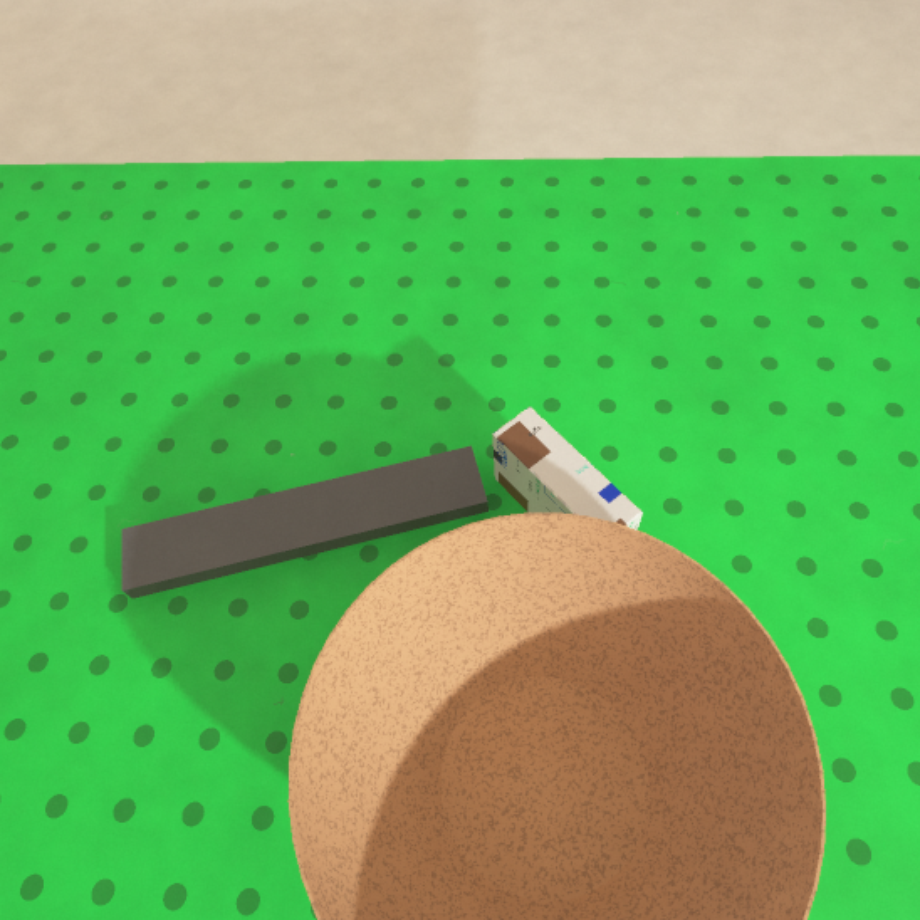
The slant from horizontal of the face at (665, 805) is 47 degrees.
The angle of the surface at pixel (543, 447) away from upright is 90 degrees.
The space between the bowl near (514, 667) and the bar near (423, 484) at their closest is 6.3 centimeters.
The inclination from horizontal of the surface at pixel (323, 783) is 68 degrees.
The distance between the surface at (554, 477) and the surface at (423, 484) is 7.5 centimeters.
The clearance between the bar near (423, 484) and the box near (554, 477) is 0.8 centimeters.
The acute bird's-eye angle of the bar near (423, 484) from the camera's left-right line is 13 degrees.
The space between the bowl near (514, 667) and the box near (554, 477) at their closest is 1.5 centimeters.
